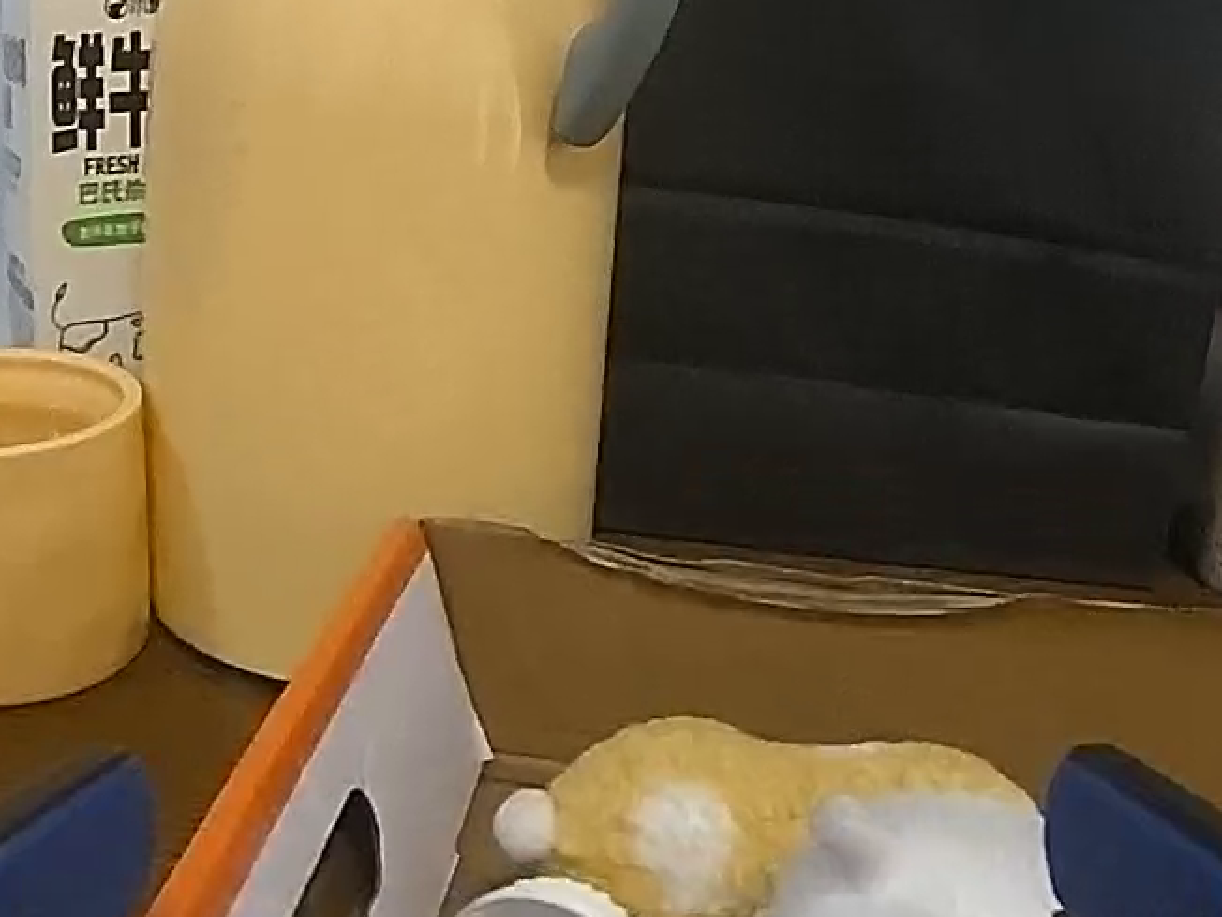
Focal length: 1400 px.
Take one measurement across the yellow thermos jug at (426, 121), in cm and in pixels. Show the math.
Real span ≈ 13.0 cm
Edges: (152, 72), (620, 157)
Span in the image = √((620 - 152)² + (157 - 72)²) = 476 px
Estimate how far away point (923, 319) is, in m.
0.493
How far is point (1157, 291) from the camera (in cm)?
47.6
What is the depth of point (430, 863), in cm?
29.4
